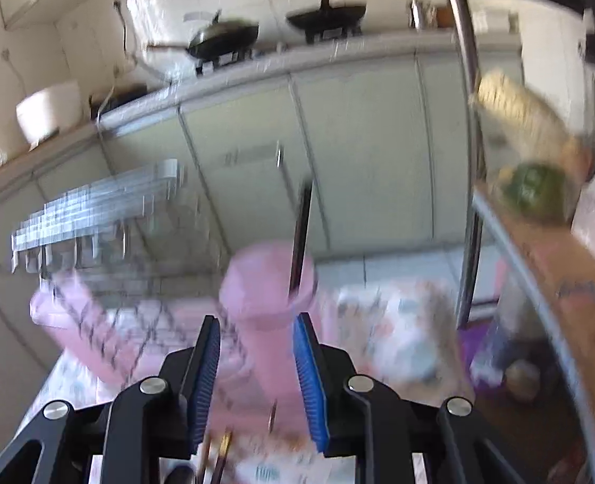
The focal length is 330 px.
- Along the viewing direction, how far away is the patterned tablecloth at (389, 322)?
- 33.7 cm.
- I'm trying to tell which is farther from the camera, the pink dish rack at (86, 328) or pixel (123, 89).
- Pixel (123, 89).
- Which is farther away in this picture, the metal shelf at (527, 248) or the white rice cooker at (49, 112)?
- The white rice cooker.
